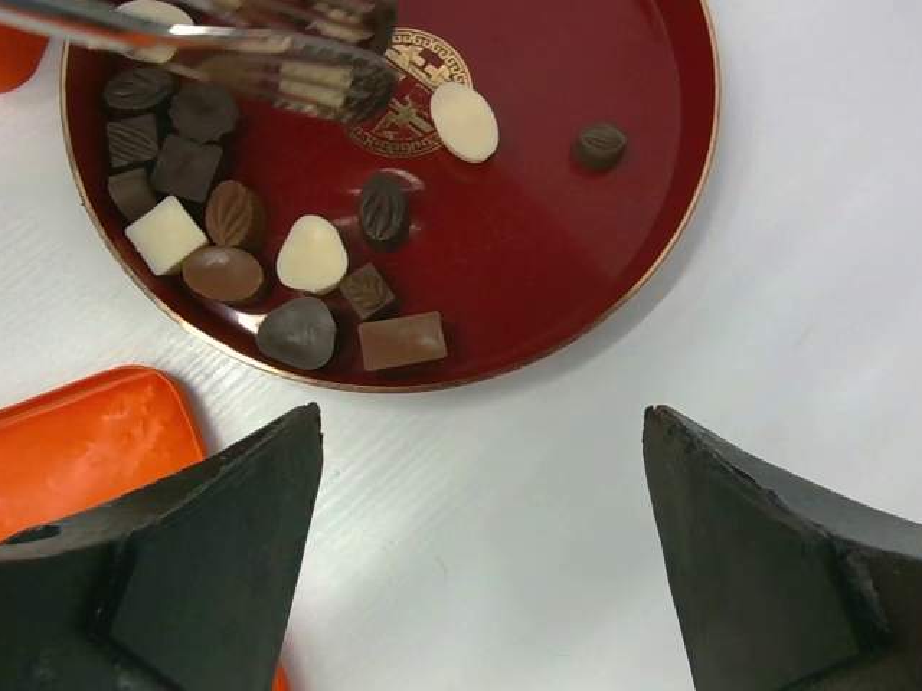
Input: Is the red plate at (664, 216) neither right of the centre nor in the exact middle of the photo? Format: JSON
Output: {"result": "no"}
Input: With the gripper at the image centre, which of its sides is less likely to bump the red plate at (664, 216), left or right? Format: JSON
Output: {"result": "left"}
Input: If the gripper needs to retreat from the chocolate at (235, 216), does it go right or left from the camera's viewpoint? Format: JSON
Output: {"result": "right"}
